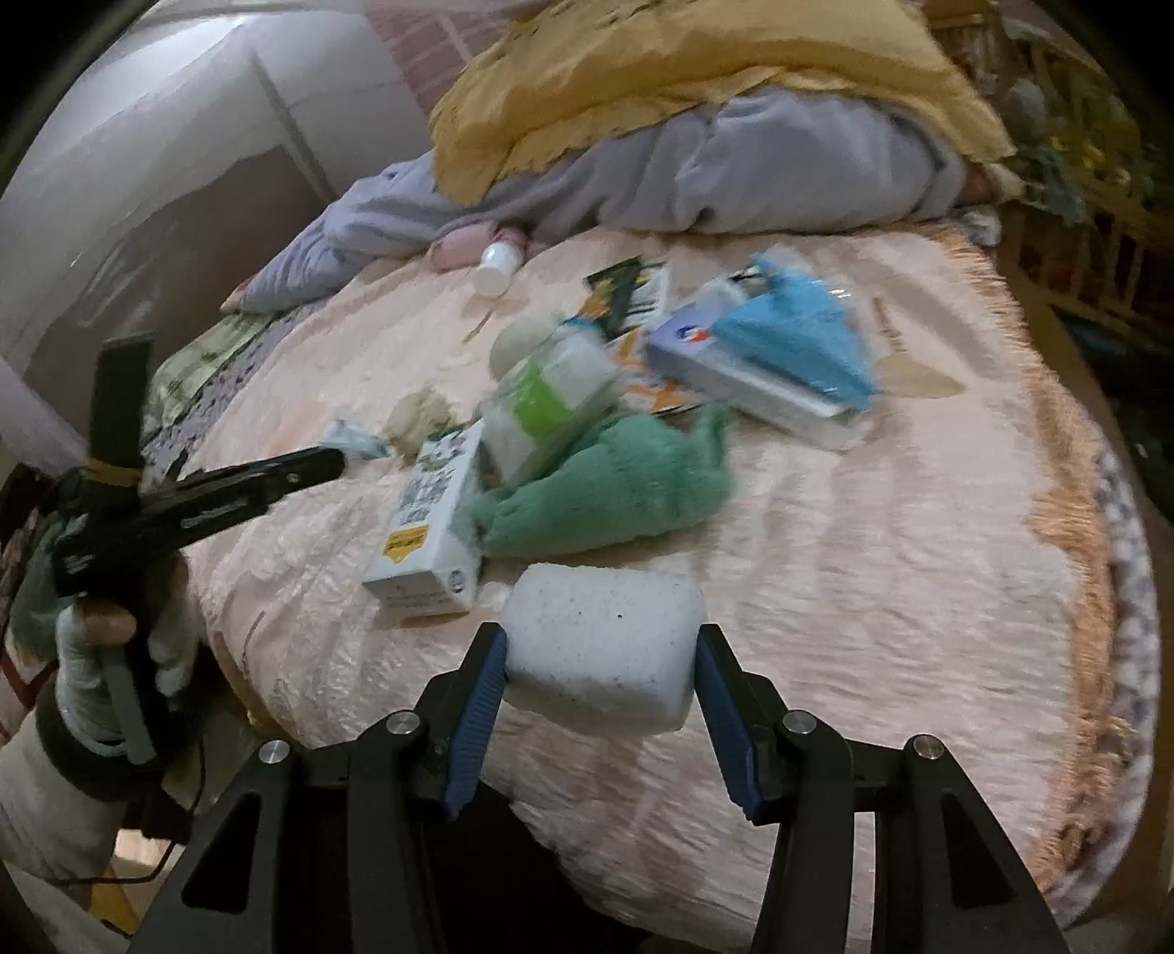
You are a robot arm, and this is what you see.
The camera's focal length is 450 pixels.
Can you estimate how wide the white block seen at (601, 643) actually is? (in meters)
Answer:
0.047 meters
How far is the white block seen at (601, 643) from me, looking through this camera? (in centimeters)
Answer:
10.8 centimeters
